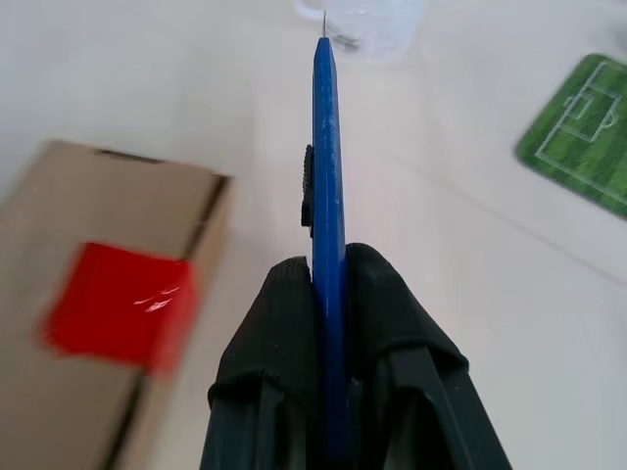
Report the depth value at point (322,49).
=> The camera is 115 millimetres from point (322,49).
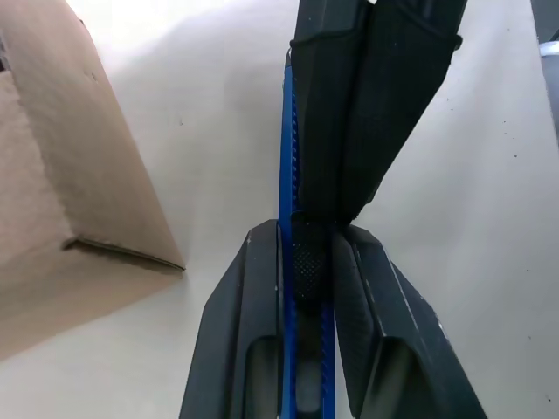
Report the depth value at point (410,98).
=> The camera is 63 millimetres from point (410,98).
